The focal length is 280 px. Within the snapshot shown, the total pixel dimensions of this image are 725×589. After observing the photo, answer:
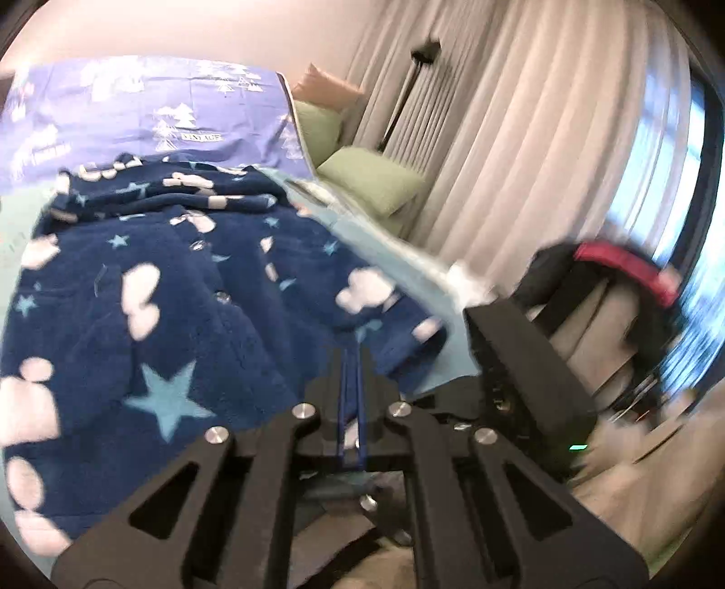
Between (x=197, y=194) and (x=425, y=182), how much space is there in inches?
40.54

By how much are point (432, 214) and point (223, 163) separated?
0.964 metres

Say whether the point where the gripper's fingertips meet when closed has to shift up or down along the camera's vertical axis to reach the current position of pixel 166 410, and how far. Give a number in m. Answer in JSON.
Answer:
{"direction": "down", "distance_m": 0.034}

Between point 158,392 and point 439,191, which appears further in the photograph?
point 439,191

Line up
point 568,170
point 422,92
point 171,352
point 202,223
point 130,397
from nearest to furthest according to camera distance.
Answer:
point 130,397 → point 171,352 → point 202,223 → point 568,170 → point 422,92

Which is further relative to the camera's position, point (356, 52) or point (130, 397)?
point (356, 52)

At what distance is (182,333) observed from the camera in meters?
0.164

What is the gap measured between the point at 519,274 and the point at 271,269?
3.730ft

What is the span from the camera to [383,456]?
0.208 ft

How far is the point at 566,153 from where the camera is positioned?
791 millimetres

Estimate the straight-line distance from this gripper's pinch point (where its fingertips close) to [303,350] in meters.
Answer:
0.092

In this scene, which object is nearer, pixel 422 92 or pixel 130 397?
pixel 130 397

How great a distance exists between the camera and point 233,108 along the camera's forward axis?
94.6 cm

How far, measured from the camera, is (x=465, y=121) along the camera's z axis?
1056 millimetres

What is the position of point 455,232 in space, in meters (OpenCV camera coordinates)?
(0.488, -0.264, 1.241)

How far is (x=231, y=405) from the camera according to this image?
5.77 inches

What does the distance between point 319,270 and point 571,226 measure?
1.106 meters

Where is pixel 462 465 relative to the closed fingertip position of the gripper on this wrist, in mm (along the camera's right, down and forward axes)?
(29, 12, -72)

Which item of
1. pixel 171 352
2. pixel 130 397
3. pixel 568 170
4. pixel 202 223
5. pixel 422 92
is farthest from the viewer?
pixel 422 92

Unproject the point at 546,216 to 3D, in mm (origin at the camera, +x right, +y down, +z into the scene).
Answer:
(807, -300, 929)

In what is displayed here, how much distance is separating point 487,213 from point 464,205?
0.378ft

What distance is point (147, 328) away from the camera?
0.151m

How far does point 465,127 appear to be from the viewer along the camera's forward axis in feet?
3.502

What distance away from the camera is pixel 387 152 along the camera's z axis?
1.371 meters

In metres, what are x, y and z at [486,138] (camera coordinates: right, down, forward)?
(0.602, -0.674, 1.020)

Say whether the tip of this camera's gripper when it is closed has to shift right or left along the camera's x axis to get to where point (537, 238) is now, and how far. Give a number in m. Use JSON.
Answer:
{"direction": "right", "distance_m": 0.783}

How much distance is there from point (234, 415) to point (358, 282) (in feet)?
0.661
